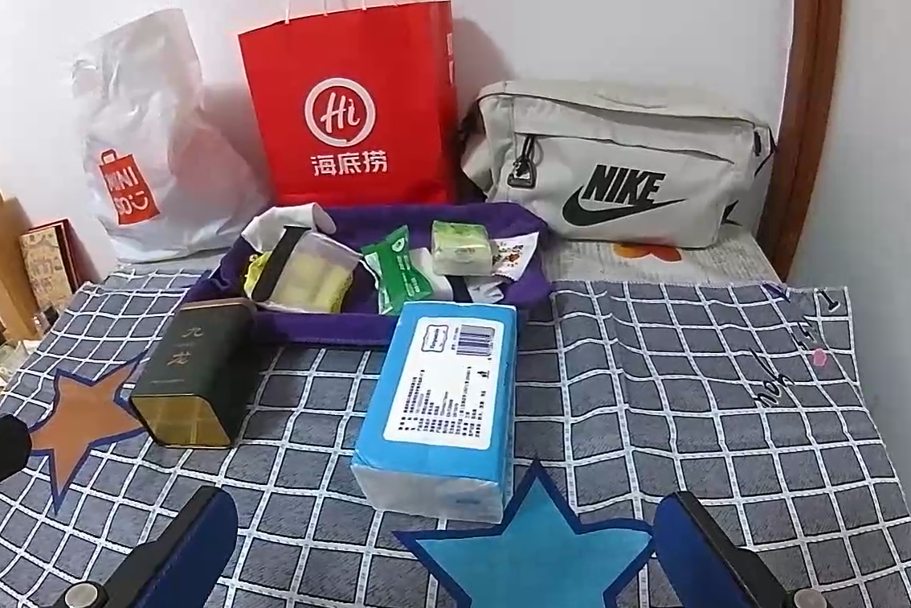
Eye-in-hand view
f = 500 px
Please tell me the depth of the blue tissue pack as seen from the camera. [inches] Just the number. 11.3
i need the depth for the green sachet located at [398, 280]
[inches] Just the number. 17.9
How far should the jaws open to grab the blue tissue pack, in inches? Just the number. 3.6
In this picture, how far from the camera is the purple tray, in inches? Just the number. 16.6
